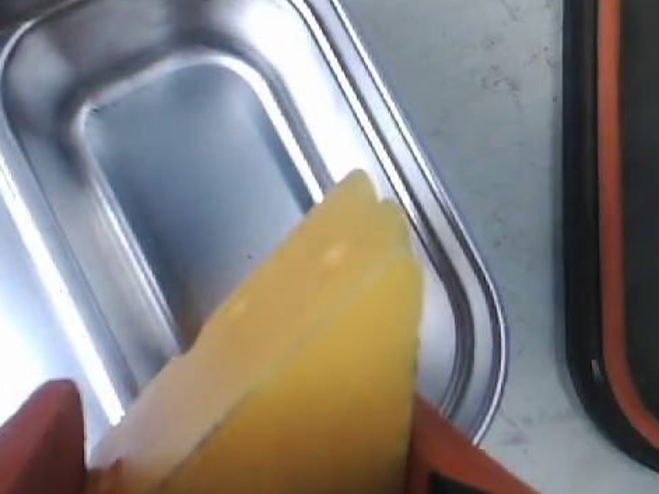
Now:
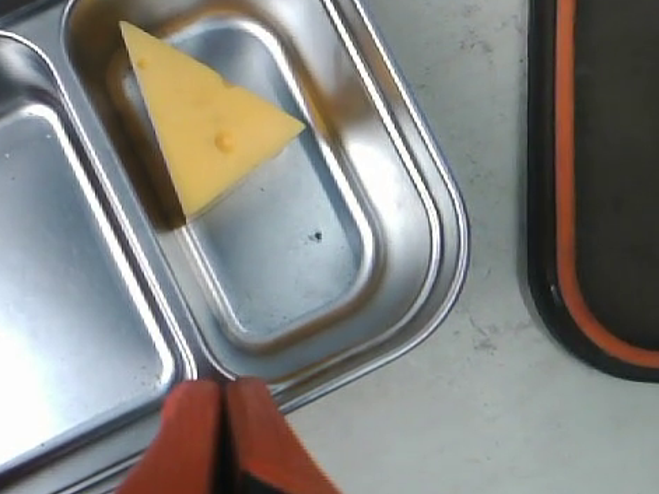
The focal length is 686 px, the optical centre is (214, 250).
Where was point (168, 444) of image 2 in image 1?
on the gripper
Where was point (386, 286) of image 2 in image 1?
hidden
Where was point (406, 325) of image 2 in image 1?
hidden
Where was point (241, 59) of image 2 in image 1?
[222, 98]
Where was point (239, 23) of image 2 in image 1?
[218, 58]
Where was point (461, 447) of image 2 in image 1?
out of view
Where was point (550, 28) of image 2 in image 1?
[589, 63]
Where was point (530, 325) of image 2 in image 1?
[570, 415]
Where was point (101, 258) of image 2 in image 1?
[59, 342]
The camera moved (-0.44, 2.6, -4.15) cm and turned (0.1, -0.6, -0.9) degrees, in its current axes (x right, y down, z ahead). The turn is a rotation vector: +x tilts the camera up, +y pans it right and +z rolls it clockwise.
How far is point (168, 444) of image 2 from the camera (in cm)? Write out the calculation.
Match in image 1: it moves with the camera, so can't triangulate
Estimated depth ≈ 9.2 cm
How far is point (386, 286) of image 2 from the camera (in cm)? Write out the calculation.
Match in image 1: hidden, so can't triangulate
Estimated depth ≈ 25.3 cm
